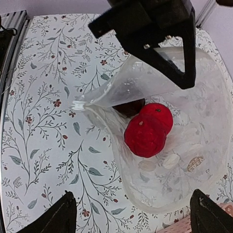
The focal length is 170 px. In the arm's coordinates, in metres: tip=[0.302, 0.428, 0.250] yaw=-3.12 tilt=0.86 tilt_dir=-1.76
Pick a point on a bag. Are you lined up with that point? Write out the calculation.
Bag: pixel (189, 145)
Where the gripper would land if lowered straight down: (105, 186)
Gap right in the image ≈ 0.191 m
Gap up in the image ≈ 0.085 m
Image right, in the arm's axes = (cos(yaw), sin(yaw)) = (cos(-3.12), sin(-3.12)) = (-1.000, -0.022)
Image up, in the arm's axes = (-sin(yaw), cos(yaw)) = (0.022, -1.000)
Move = gap right × image right + gap up × image up = 0.191 × (-1.000, -0.022) + 0.085 × (0.022, -1.000) = (-0.189, -0.089) m
New position = tip + move = (0.302, 0.428) + (-0.189, -0.089) = (0.113, 0.339) m
Distance to move = √((-0.189)² + (-0.089)²) = 0.209 m
Lined up (within 0.02 m)? 0.209 ≥ 0.02, so no
